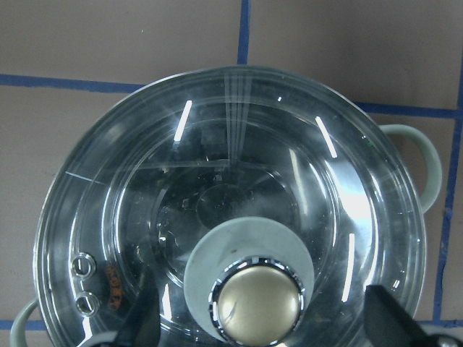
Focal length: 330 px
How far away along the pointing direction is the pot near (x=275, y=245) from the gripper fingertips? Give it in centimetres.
0.6 cm
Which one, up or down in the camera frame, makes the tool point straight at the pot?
up
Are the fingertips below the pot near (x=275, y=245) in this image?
yes
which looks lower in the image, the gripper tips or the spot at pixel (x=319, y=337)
the spot at pixel (x=319, y=337)
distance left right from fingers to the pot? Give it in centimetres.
0.8 cm to the right
